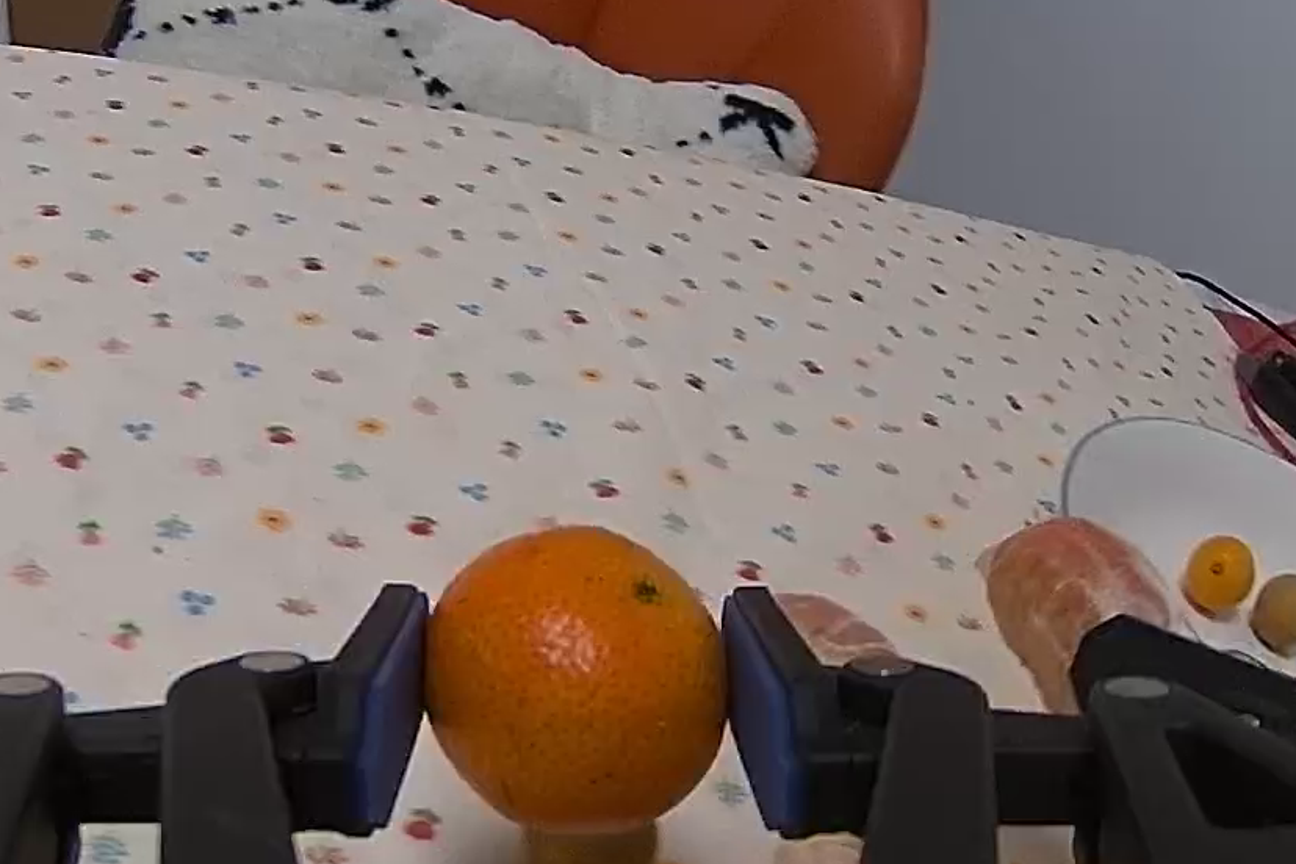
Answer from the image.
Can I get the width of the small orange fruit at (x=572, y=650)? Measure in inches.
1.4 inches.

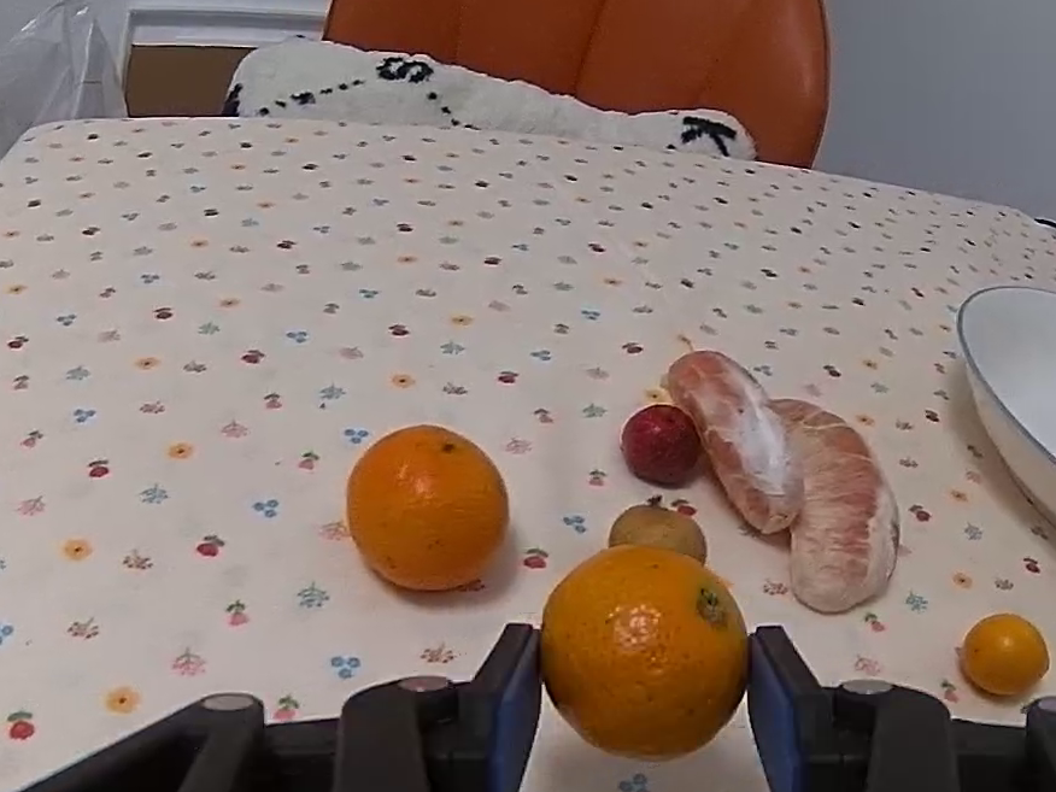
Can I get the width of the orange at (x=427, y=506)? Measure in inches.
1.6 inches.

